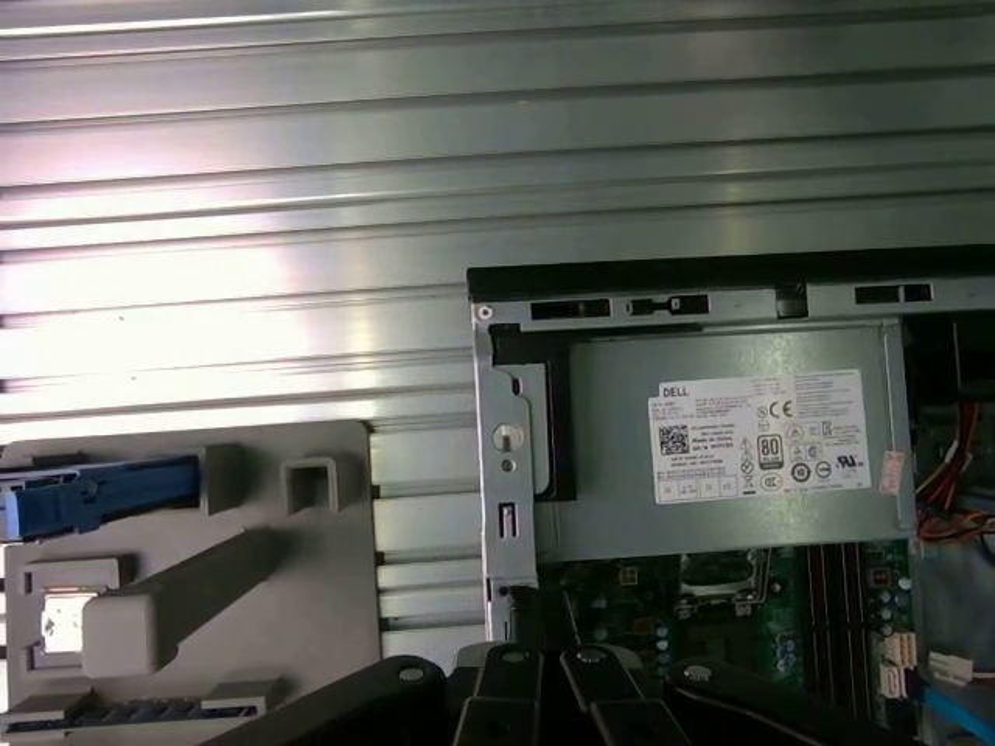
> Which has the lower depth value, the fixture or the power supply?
power supply
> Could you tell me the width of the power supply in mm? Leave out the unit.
77
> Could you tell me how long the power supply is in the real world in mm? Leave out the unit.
120
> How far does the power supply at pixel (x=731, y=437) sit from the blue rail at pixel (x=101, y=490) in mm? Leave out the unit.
247
